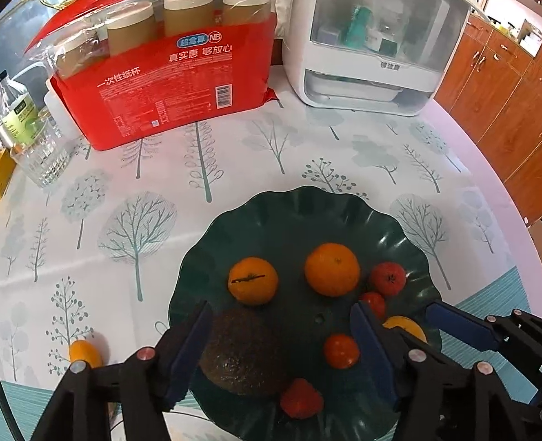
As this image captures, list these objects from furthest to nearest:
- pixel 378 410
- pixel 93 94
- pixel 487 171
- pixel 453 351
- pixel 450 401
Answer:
pixel 487 171 > pixel 93 94 > pixel 453 351 > pixel 378 410 > pixel 450 401

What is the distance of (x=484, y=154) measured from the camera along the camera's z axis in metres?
1.245

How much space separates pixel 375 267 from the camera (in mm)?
208

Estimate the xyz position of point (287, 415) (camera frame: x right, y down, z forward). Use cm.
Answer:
(1.2, 15.2, 15.4)

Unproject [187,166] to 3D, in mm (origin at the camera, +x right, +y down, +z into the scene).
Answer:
(-101, -67, 291)

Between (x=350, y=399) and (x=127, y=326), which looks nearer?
(x=350, y=399)

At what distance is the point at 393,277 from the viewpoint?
197 mm

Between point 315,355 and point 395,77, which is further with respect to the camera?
point 395,77

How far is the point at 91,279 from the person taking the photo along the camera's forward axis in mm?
212

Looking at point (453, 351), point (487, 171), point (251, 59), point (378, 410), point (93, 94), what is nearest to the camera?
point (378, 410)

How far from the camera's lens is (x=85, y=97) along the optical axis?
0.212 metres

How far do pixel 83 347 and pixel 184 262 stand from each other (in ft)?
0.425

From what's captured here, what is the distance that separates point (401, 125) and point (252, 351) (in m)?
0.406

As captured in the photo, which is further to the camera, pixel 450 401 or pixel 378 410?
pixel 378 410

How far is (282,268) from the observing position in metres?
0.222

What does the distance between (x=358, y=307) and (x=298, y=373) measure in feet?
0.370

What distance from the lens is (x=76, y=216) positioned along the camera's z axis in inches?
9.80

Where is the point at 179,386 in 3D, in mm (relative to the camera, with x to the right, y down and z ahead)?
(-33, 57, 69)

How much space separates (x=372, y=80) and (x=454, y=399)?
367mm

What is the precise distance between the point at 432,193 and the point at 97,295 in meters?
0.423

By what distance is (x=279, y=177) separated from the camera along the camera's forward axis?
0.286m

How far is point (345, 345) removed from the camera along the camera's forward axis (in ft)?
0.561

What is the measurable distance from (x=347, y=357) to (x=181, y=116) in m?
0.343
